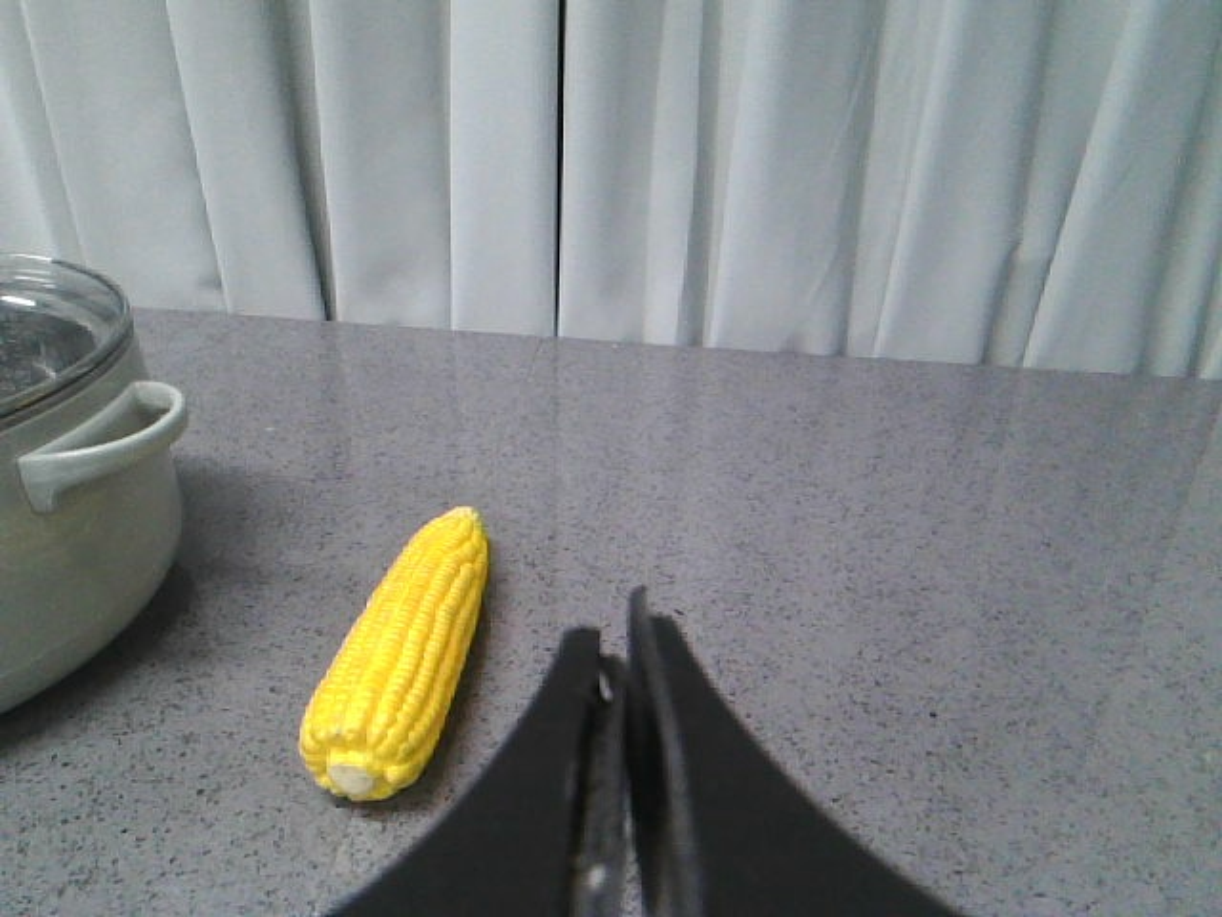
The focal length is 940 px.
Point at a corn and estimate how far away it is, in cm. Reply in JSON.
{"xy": [375, 715], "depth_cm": 35.1}
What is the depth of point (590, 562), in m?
0.515
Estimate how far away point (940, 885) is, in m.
0.345
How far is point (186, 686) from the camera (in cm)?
42.0
